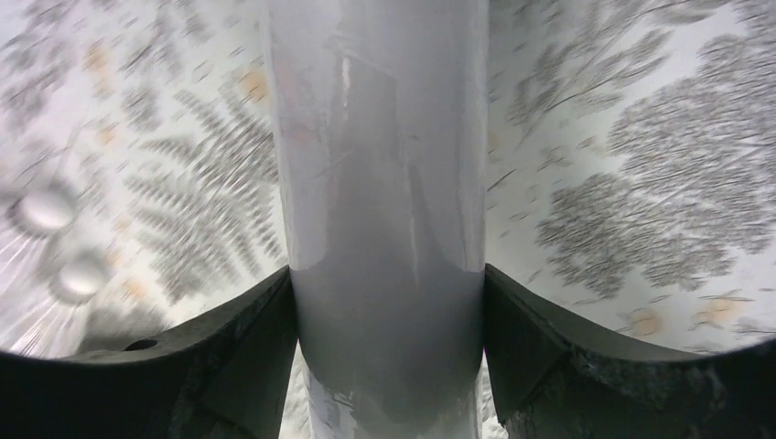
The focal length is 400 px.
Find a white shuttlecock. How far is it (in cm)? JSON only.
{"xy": [44, 310], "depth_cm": 26.4}
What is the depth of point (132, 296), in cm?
27.9
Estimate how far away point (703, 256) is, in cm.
16.4
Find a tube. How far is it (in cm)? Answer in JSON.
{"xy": [375, 61], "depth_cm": 8.6}
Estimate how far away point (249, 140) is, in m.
0.203
